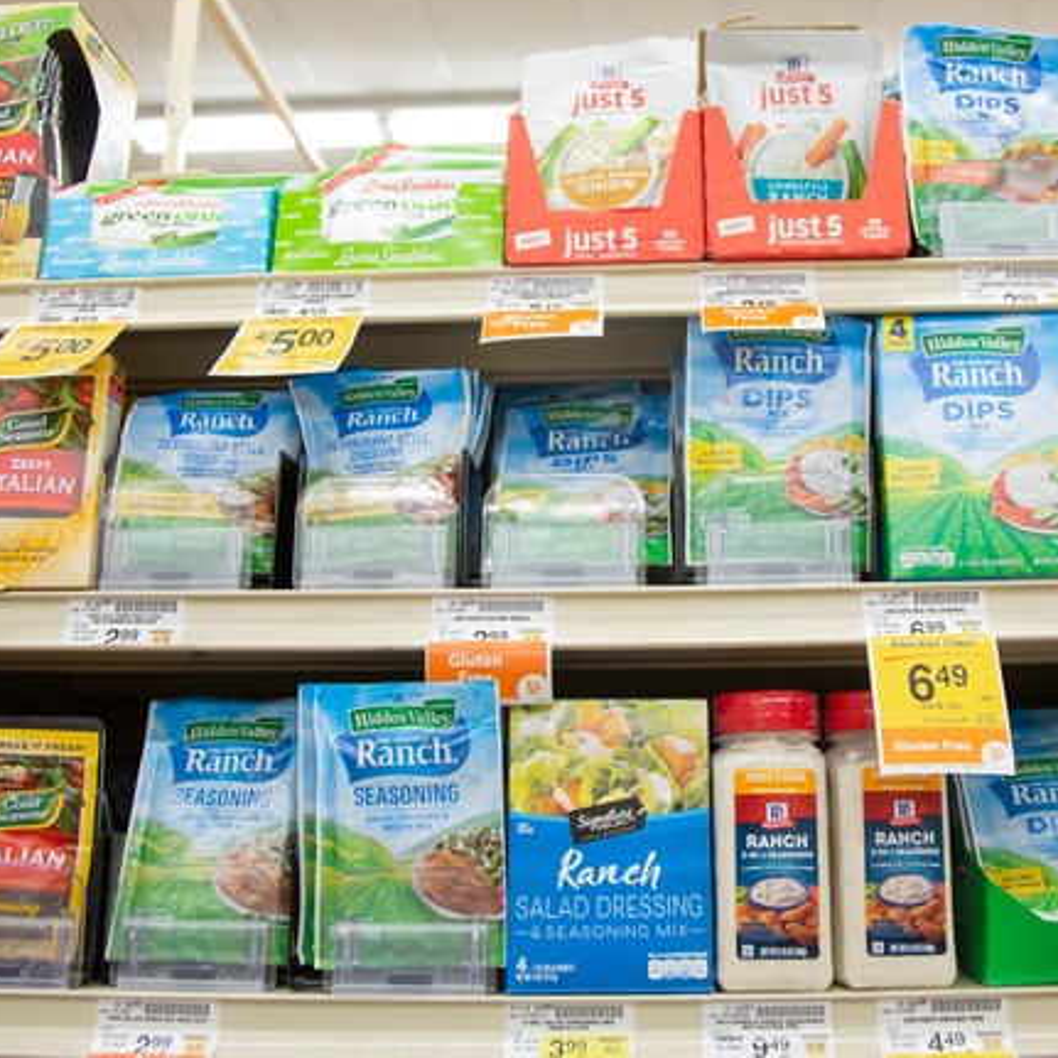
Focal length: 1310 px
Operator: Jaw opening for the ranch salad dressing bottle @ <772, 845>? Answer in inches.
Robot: Best guess: 2.1 inches.
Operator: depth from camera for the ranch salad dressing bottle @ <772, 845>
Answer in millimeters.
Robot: The depth is 618 millimeters.
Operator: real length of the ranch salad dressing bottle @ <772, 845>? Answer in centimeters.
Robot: 14.0 centimeters or so.
